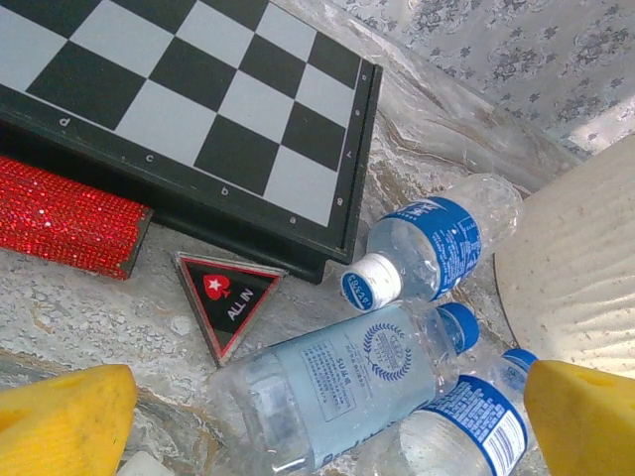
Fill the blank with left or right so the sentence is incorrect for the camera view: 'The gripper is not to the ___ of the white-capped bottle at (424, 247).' left
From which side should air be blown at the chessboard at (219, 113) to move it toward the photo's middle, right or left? left
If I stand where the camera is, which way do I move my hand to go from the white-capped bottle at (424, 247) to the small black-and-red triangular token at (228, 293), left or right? left
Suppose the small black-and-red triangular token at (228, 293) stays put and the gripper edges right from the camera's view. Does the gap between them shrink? no
